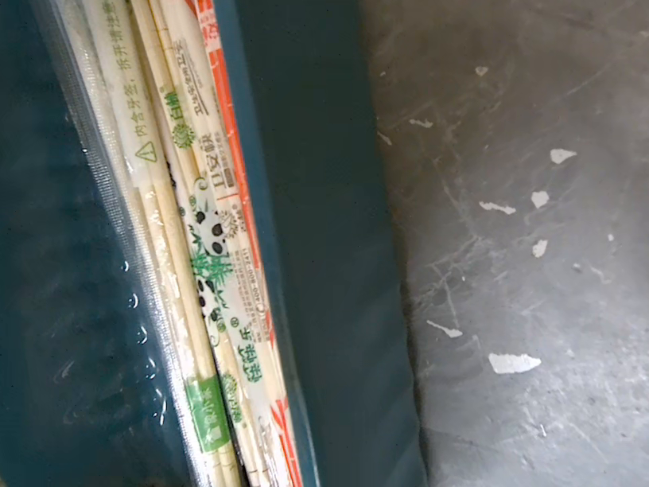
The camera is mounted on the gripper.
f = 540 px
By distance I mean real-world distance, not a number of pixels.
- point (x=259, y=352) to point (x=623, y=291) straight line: 4.8 inches
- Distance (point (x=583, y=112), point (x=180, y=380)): 6.9 inches
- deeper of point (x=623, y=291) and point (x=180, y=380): Point (x=180, y=380)
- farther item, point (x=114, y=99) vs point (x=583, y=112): Point (x=114, y=99)
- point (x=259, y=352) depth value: 7.7 inches
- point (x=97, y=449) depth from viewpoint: 9.0 inches
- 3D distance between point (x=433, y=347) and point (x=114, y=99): 5.3 inches
